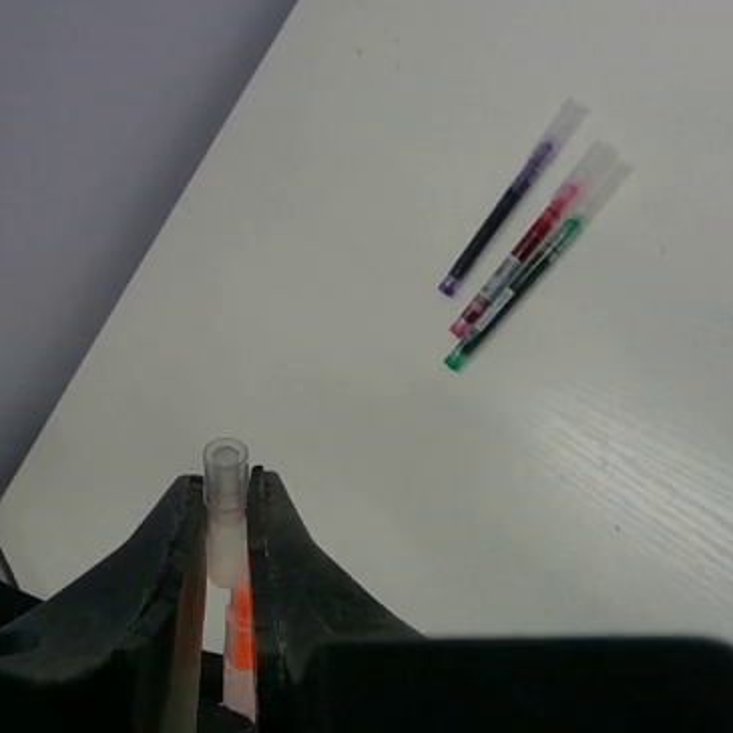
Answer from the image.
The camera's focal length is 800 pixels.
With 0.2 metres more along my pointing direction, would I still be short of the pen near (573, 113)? Yes.
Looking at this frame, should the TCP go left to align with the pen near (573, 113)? No.
